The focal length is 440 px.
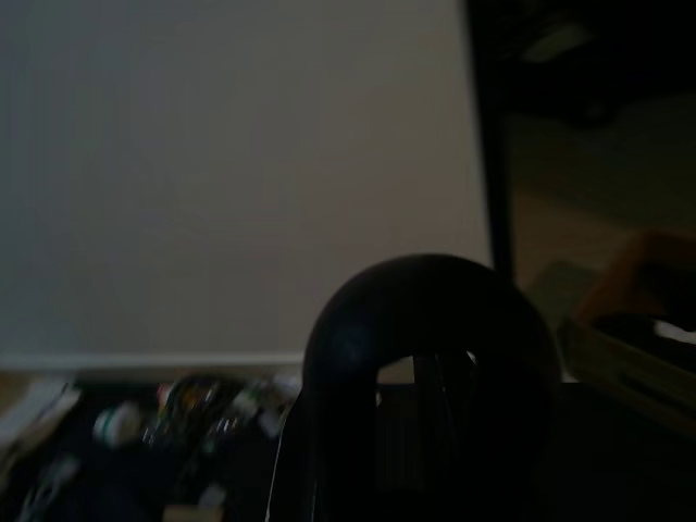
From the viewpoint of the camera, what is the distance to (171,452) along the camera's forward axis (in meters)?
0.835

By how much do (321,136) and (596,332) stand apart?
47.6 cm

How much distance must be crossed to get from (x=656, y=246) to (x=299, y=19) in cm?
71.5

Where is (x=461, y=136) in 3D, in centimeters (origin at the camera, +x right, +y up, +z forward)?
(13.2, 13.6, 50.5)

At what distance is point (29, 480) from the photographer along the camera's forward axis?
0.885 m

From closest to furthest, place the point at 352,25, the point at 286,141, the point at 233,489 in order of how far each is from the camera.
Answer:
the point at 352,25 < the point at 286,141 < the point at 233,489

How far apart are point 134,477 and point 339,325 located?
940 mm

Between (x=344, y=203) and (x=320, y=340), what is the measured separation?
537 mm

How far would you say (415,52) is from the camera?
1.496ft

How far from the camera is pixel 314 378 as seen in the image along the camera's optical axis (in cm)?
6.5

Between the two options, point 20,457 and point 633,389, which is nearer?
point 633,389

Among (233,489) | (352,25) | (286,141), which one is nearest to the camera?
(352,25)

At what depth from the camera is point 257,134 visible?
0.553 m

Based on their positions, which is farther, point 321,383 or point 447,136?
point 447,136

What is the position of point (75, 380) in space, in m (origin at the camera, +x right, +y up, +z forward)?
(-0.662, -0.304, 1.080)

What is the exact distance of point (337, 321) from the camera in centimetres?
6.3

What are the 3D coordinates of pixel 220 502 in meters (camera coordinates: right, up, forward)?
(-0.209, -0.410, 0.731)

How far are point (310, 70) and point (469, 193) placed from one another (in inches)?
9.38

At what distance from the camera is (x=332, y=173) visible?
0.569 meters

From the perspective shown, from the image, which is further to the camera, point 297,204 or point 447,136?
point 297,204

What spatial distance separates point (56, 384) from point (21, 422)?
0.104 m

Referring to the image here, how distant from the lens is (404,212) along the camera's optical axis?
1.926 ft

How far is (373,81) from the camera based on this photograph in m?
0.483
